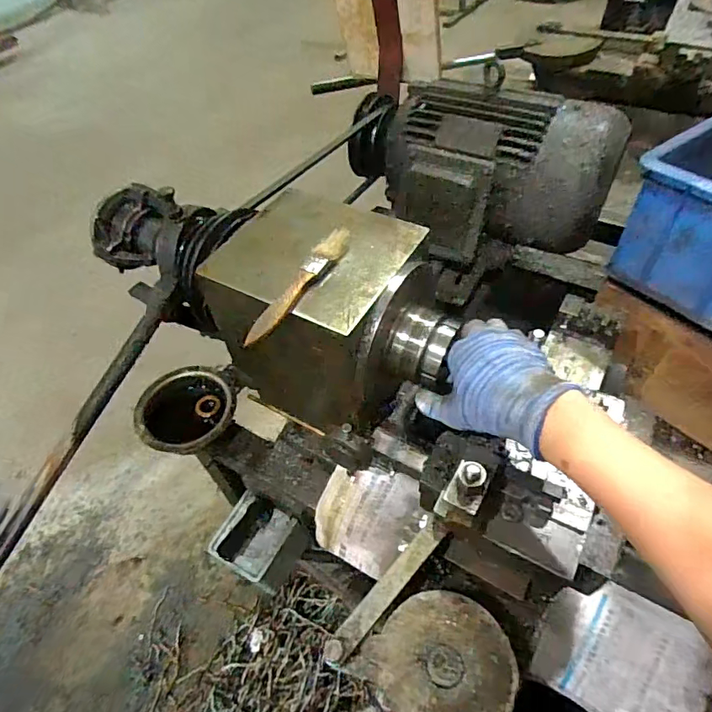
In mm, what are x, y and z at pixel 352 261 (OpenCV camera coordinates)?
(-4, -88, 447)

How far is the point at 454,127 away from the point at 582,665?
2.083ft

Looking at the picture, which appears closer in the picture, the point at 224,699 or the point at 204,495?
the point at 224,699

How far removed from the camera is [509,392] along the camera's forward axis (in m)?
0.349

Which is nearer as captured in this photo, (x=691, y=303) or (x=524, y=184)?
(x=691, y=303)

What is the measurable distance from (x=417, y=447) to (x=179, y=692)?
100.2 cm

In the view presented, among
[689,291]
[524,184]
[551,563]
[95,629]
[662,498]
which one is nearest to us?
[662,498]

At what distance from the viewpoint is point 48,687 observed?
112.0 cm

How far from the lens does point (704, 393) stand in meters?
0.571

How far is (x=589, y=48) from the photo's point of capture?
1108 mm

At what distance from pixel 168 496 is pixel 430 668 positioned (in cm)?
122.6

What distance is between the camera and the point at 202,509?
1374 mm

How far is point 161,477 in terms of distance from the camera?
4.719 ft

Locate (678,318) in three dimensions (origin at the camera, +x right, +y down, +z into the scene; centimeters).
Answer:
(36.5, -4.2, 54.2)

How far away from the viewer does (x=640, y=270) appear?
545 millimetres

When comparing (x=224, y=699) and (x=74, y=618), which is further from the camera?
(x=74, y=618)

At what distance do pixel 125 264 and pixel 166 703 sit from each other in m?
1.029

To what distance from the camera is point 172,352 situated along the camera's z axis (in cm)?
167.0

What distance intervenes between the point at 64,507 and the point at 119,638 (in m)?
0.432

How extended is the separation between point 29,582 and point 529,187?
1499 millimetres

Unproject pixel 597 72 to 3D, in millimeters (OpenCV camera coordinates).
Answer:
(555, -649, 1099)

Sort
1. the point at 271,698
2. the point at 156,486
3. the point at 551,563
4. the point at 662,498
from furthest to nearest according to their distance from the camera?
the point at 156,486 > the point at 271,698 > the point at 551,563 > the point at 662,498

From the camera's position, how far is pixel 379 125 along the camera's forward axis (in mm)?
745
